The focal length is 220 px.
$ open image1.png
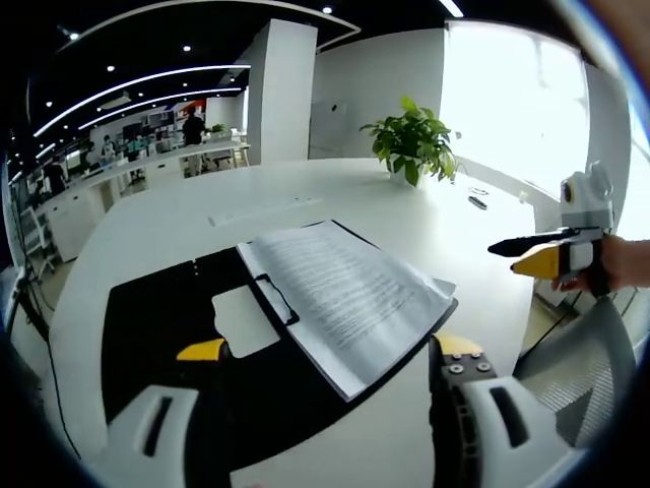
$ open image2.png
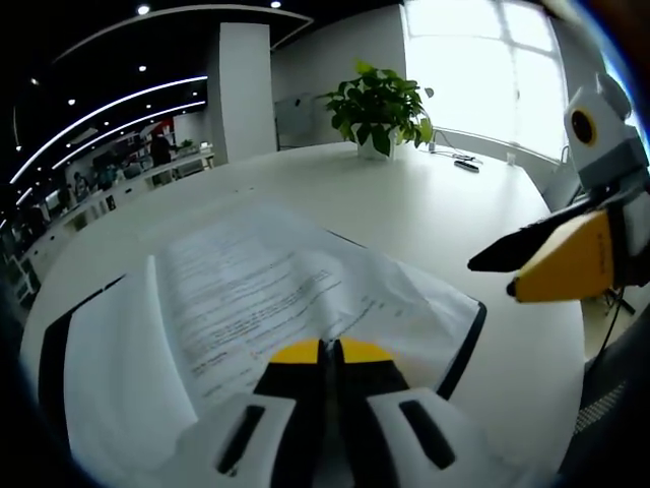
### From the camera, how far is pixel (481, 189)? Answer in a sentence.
The camera is 42 centimeters from pixel (481, 189).

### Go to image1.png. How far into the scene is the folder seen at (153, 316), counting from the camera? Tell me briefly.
Depth: 21 centimeters.

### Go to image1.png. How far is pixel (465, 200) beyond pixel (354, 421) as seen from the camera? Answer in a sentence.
That's about 63 centimeters.

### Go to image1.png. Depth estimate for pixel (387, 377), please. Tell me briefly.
Roughly 18 centimeters from the viewpoint.

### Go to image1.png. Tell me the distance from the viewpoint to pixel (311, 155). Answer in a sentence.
It's roughly 365 centimeters from the lens.

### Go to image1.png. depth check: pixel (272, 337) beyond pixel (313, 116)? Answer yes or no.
no

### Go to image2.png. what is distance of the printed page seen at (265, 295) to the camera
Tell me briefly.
Depth: 16 centimeters.

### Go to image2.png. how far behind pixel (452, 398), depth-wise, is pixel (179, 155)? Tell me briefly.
by 306 centimeters

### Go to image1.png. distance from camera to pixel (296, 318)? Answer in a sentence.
It's about 23 centimeters away.

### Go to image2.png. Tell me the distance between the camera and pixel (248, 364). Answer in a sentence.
That's 10 centimeters.

